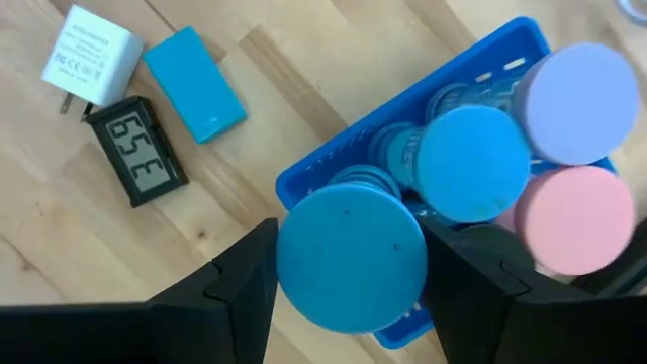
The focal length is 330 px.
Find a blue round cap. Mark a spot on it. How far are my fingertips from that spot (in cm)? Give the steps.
Where the fingertips would meet: at (353, 234), depth: about 10.9 cm
Blue round cap: at (351, 257), depth: about 9.4 cm
Ahead = object depth - fingertip depth = 9.4 - 10.9 = -1.5 cm
Right of the fingertips: about -0.2 cm
Down from the fingertips: about 0.4 cm
Distance = sqrt(ahead^2 + right^2 + down^2) = sqrt((-1.5)^2 + (-0.2)^2 + 0.4^2) = 1.6 cm
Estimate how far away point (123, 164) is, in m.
0.205
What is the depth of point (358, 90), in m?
0.219
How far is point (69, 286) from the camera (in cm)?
22.5
